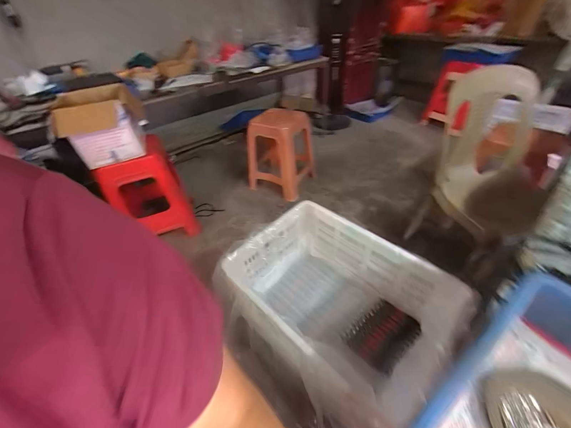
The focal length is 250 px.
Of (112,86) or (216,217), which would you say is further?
(216,217)

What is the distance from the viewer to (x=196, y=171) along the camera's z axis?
76.86 inches

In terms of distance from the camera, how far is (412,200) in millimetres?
1494

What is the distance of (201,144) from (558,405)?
2278mm

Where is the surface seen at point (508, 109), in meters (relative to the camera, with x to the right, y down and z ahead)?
(1.595, -0.746, 1.754)

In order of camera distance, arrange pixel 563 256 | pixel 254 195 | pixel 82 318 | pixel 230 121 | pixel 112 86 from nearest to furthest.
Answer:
1. pixel 82 318
2. pixel 563 256
3. pixel 112 86
4. pixel 254 195
5. pixel 230 121

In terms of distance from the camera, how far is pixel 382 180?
1731mm

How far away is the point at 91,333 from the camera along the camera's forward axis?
0.121 meters

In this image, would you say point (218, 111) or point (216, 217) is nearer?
point (216, 217)

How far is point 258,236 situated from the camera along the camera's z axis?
681 mm

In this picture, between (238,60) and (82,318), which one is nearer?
(82,318)

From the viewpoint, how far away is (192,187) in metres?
1.933

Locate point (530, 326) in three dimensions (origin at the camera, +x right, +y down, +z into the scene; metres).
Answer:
(0.329, 0.152, 0.330)

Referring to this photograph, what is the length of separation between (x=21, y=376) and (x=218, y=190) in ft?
6.059

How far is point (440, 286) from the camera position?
0.578m

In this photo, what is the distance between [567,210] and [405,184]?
1190mm

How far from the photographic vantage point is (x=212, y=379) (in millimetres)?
183

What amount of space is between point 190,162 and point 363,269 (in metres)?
1.662

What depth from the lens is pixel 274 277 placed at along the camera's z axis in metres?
0.787

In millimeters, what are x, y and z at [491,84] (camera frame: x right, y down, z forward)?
(932, -584, 1108)

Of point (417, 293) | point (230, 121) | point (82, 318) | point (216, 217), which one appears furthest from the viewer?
point (230, 121)

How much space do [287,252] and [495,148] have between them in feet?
3.562

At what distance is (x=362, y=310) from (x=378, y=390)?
7.55 inches
